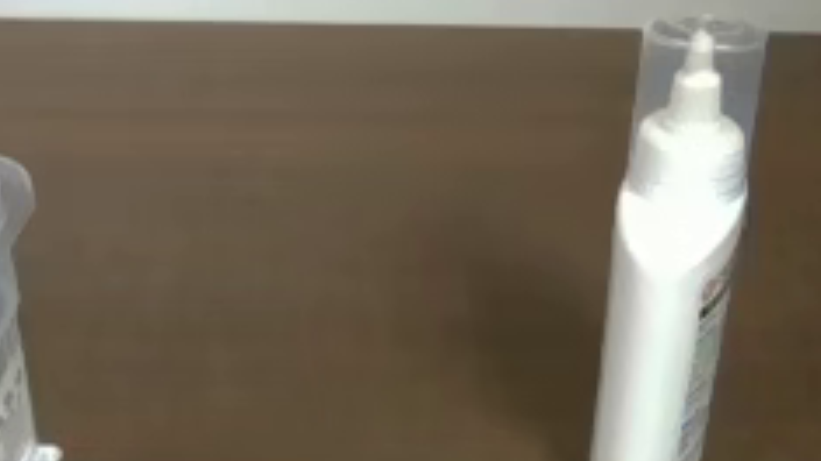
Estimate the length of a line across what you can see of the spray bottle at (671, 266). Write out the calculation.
Actual size ≈ 3.1 cm
Edges: (614, 258), (732, 276)
Size in the image = sqrt((732 - 614)^2 + (276 - 258)^2) = 119 px
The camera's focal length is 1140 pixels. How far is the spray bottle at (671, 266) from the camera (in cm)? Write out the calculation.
Depth = focal length * actual size / size in the image = 1140 * 3.1 / 119 = 29.7 cm
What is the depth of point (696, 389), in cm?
30.4
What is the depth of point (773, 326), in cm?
40.3
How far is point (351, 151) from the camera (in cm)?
50.1
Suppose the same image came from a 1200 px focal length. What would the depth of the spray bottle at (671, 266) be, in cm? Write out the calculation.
Depth = focal length * actual size / size in the image = 1200 * 3.1 / 119 = 31.3 cm
